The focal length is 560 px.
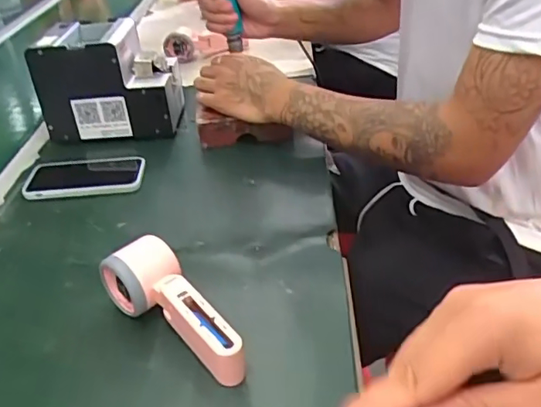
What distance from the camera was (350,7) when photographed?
2.796 ft

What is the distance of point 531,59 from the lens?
516mm

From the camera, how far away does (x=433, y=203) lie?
2.555ft

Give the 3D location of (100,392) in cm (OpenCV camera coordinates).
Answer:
(-13.3, 14.8, 43.6)

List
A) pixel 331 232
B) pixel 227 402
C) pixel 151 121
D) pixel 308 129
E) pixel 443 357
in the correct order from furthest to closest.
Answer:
pixel 151 121 → pixel 308 129 → pixel 331 232 → pixel 227 402 → pixel 443 357

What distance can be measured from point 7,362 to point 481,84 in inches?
19.72

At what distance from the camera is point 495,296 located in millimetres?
263

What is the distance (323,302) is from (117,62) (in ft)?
1.42

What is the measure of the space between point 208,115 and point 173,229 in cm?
20.0

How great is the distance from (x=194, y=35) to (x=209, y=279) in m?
0.64

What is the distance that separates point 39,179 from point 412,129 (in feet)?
1.51

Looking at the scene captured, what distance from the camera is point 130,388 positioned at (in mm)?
438

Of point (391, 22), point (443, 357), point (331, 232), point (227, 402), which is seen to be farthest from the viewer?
point (391, 22)

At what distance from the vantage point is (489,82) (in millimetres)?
547

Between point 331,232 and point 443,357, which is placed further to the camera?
point 331,232

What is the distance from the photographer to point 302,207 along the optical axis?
0.62m

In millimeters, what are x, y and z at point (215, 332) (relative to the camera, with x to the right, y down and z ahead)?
(-42, 98, 426)

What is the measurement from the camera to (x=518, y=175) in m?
0.66

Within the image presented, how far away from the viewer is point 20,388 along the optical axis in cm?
44.3

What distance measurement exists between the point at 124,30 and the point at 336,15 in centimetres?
31.7

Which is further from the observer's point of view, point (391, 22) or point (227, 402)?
point (391, 22)

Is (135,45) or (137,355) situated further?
(135,45)

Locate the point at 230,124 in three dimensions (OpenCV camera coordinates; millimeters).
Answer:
(-52, -103, 728)
